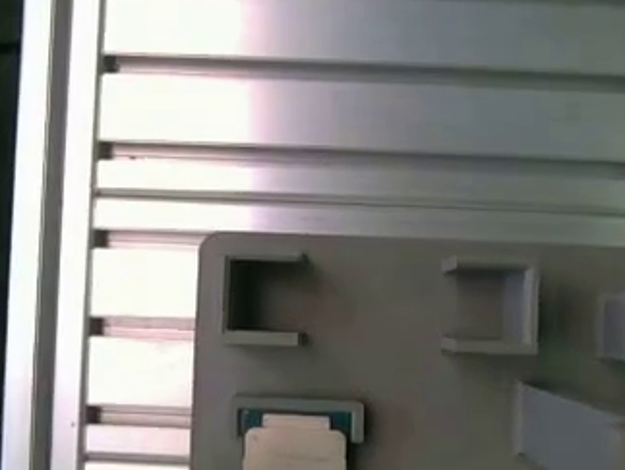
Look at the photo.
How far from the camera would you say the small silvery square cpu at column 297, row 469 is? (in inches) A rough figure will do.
12in
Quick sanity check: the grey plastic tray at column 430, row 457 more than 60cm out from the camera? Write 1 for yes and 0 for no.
0
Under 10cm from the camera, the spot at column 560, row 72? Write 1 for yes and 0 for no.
0
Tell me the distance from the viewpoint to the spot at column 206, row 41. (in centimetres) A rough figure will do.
36cm
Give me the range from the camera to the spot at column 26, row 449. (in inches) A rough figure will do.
13in
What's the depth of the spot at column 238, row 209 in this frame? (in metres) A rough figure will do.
0.35m
